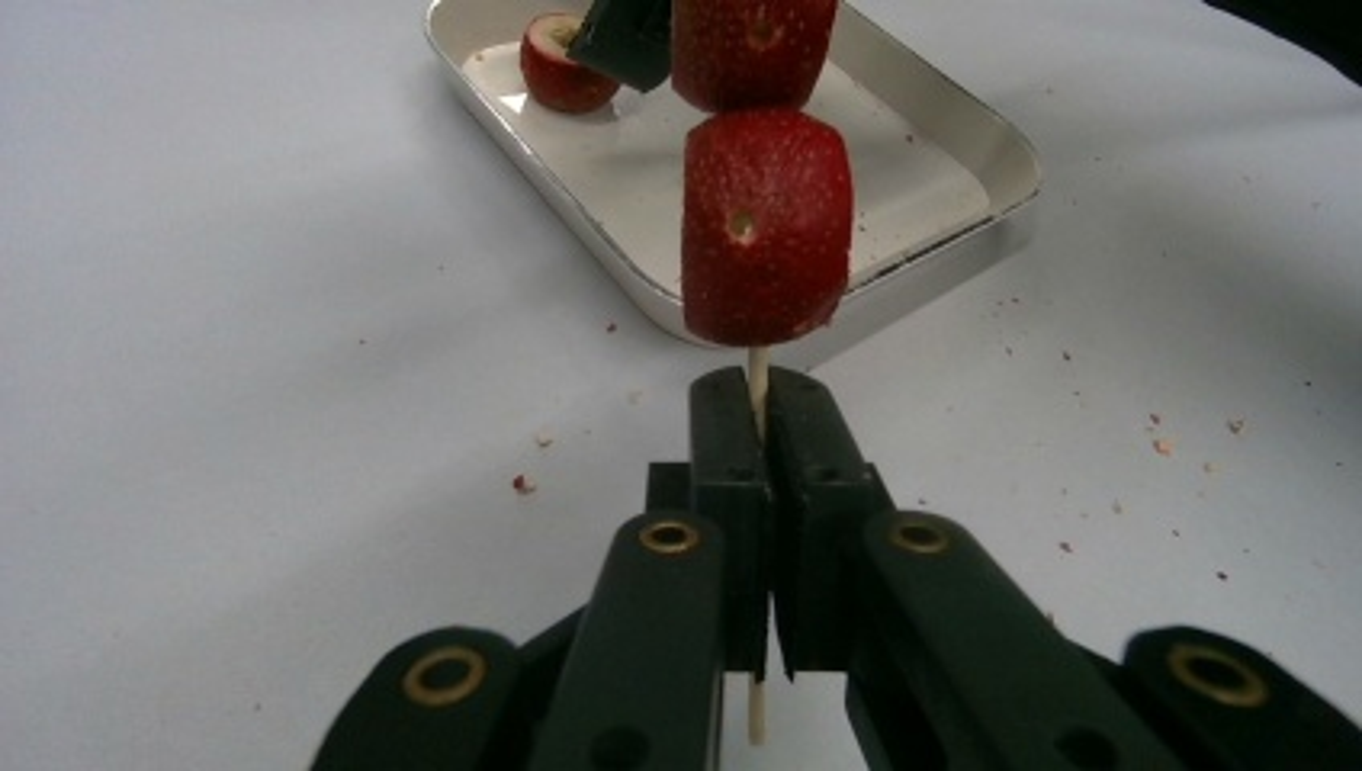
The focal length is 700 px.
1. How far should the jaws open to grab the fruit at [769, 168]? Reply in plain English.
The estimated width of the fruit at [769, 168] is 2.0 cm.
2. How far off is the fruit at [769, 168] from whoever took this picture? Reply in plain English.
The depth of the fruit at [769, 168] is 7.9 cm.
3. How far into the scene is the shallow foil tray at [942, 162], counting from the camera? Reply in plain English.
The range from the camera to the shallow foil tray at [942, 162] is 23.2 cm.
